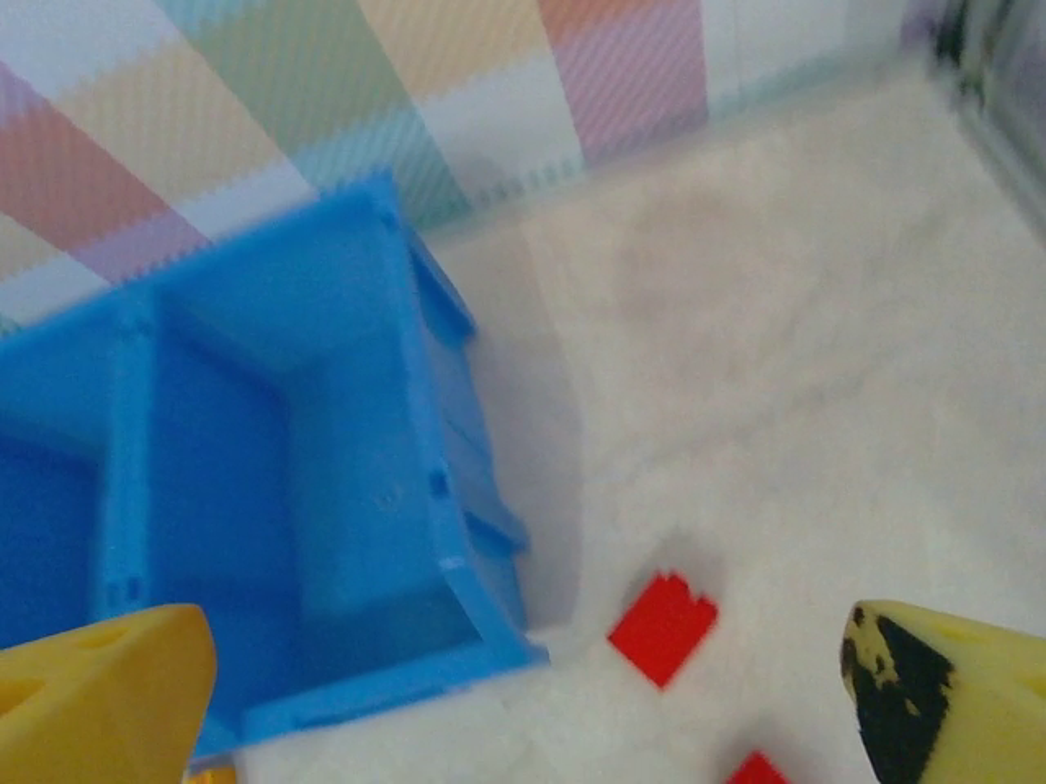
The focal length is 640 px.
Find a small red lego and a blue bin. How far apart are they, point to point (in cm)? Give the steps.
Small red lego: at (666, 624), depth ≈ 27.5 cm
Blue bin: at (245, 436), depth ≈ 37.1 cm
Offset in the image plane ≈ 23.3 cm
Depth offset = 37.1 − 27.5 = 9.6 cm
Total distance = √(offset in the image plane² + depth offset²) = √(23.3² + 9.6²) = 25.2 cm
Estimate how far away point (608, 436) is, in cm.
34.9
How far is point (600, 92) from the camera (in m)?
0.406
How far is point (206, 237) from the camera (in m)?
0.446
